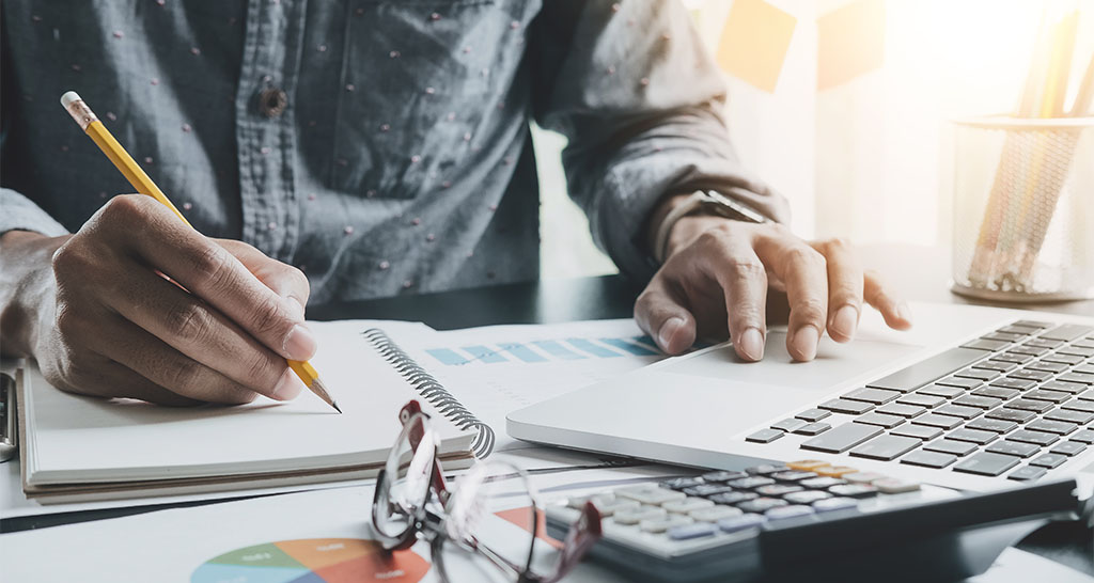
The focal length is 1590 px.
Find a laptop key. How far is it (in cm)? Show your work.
Position in the image: (927, 369)
Edges: (870, 388), (983, 351)
Apparent size = √((983 - 870)² + (388 - 351)²) = 119 px
Physical size ≈ 5.1 cm
Distance from the camera = focal length × physical size / apparent size = 1590 × 5.1 / 119 = 68.1 cm
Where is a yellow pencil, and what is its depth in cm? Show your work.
Position in the image: (157, 193)
Edges: (65, 93), (339, 412)
Apparent size = √((339 - 65)² + (412 - 93)²) = 421 px
Physical size ≈ 18.2 cm
Distance from the camera = focal length × physical size / apparent size = 1590 × 18.2 / 421 = 68.7 cm
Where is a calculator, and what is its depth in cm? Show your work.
Position in the image: (808, 525)
Edges: (549, 530), (1079, 511)
Apparent size = √((1079 - 549)² + (530 - 511)²) = 530 px
Physical size ≈ 16.3 cm
Distance from the camera = focal length × physical size / apparent size = 1590 × 16.3 / 530 = 48.9 cm
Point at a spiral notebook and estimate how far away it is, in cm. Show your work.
Position in the image: (238, 434)
Edges: (21, 456), (474, 416)
Apparent size = √((474 - 21)² + (456 - 416)²) = 455 px
Physical size ≈ 17.5 cm
Distance from the camera = focal length × physical size / apparent size = 1590 × 17.5 / 455 = 61.2 cm
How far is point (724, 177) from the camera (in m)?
0.971
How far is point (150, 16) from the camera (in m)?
0.926
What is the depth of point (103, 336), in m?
0.649
